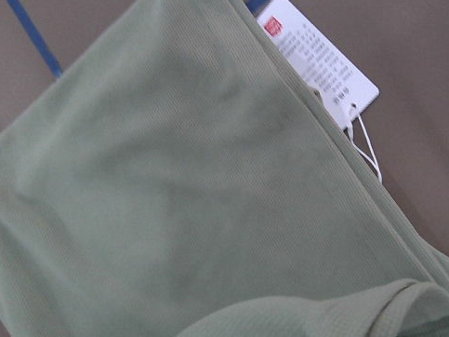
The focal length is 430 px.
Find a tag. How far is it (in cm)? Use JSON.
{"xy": [322, 66], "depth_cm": 29.8}
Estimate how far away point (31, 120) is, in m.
0.359
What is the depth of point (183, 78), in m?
0.323
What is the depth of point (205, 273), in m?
0.322
